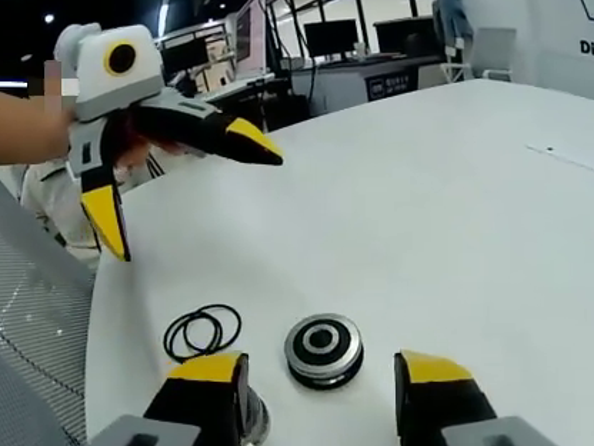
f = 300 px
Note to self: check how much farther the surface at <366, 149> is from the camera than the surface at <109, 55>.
0.269 m

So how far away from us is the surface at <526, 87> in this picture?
0.675 m

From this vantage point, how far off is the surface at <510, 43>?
1.497 m

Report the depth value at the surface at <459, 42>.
1.706 m

